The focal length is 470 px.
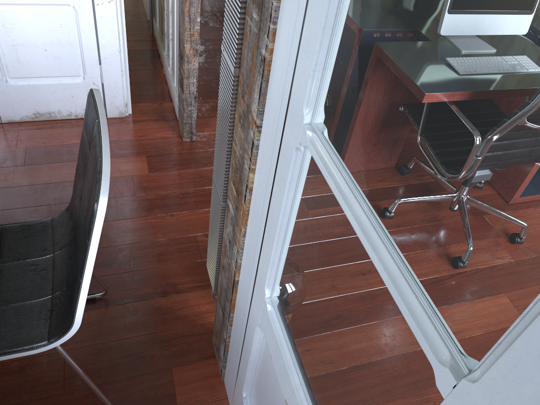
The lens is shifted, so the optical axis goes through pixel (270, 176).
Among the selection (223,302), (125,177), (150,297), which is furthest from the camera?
(125,177)

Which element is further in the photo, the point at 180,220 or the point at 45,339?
the point at 180,220

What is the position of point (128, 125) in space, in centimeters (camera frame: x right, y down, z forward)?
(-78, -28, 256)

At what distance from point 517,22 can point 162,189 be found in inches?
79.6

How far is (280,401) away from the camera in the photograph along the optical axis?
3.34ft

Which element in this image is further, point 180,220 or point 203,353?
point 180,220

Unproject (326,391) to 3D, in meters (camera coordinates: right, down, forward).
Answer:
(0.09, 0.35, 0.75)

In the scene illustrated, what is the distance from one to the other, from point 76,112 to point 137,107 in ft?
1.09

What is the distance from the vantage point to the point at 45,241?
1.35 metres

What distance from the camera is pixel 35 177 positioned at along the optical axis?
7.13 feet

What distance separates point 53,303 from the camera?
3.93 ft

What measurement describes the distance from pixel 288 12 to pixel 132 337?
53.3 inches

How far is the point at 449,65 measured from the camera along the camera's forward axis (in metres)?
0.41

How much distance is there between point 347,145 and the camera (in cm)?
60

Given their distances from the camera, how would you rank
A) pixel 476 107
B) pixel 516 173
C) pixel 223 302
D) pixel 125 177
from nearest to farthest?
pixel 516 173 → pixel 476 107 → pixel 223 302 → pixel 125 177

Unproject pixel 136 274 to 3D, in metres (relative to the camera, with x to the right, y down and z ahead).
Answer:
(-0.53, 0.39, 1.85)

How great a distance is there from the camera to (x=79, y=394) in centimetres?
149

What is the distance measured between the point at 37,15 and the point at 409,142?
7.17ft

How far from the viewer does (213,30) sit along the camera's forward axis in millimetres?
3600

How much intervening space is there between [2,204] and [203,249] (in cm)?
90

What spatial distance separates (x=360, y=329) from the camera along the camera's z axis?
0.62 meters

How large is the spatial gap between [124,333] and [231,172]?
2.90 ft

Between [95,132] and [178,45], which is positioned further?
[178,45]
